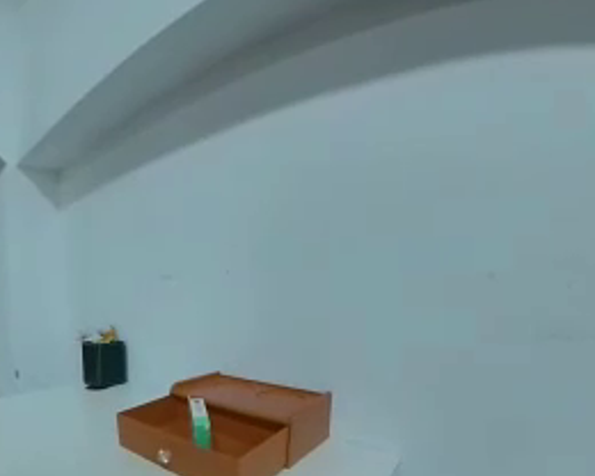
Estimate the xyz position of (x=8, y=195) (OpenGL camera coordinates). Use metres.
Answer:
(-0.961, 0.219, -0.951)

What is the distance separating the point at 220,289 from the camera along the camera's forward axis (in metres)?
0.710

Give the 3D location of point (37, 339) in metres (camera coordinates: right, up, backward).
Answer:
(-0.883, -0.318, -0.931)

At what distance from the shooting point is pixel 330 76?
650 mm

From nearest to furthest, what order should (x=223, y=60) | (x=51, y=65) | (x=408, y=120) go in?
(x=408, y=120), (x=223, y=60), (x=51, y=65)

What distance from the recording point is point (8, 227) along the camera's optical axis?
92.9 centimetres

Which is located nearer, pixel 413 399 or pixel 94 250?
pixel 413 399

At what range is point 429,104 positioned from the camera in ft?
1.875

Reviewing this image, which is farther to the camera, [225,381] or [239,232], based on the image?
[239,232]

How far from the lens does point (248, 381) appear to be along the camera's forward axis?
646mm

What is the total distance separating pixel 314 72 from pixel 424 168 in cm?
26.1

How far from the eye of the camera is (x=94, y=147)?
999mm

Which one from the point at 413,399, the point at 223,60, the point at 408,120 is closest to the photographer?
the point at 413,399

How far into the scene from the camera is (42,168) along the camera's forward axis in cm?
106.6

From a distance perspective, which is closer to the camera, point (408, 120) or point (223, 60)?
point (408, 120)

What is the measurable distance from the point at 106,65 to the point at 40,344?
92.8cm

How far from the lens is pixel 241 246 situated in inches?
27.47

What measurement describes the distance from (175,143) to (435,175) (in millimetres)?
562

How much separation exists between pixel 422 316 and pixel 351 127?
31.8 centimetres

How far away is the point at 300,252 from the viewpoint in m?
0.639

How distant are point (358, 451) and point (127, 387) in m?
0.611

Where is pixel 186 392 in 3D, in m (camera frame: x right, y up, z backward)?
(-0.183, -0.269, -0.548)

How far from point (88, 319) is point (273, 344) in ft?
2.253
